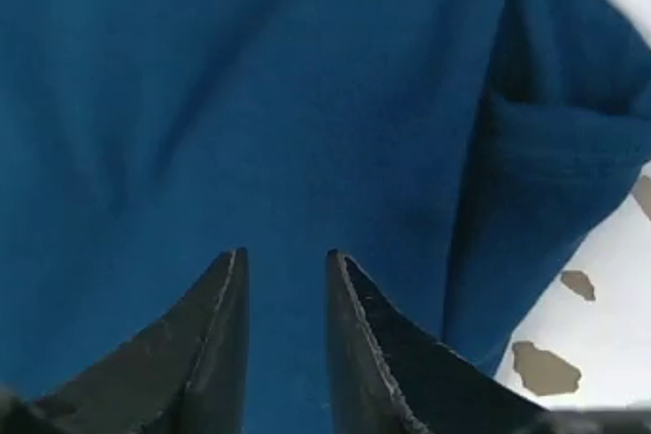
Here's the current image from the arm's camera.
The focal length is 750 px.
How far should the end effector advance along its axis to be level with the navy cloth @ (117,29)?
62 mm.
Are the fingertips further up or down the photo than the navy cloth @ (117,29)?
Down.
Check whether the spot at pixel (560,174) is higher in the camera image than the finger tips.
Yes.
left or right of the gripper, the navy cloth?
Left.
